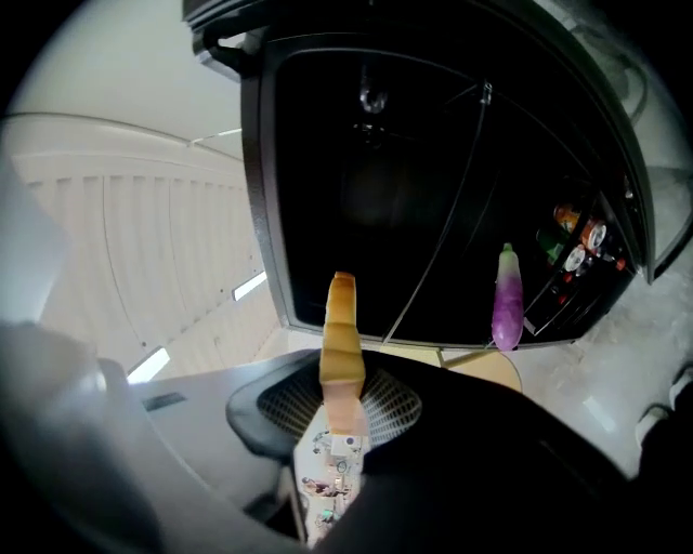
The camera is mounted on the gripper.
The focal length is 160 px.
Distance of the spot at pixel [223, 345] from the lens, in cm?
231.0 cm

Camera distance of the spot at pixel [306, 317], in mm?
260 mm

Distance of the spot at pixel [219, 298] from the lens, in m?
2.175 m

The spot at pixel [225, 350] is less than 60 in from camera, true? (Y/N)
N

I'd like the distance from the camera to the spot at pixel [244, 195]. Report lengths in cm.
240.8 cm

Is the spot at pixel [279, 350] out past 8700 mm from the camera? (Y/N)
N

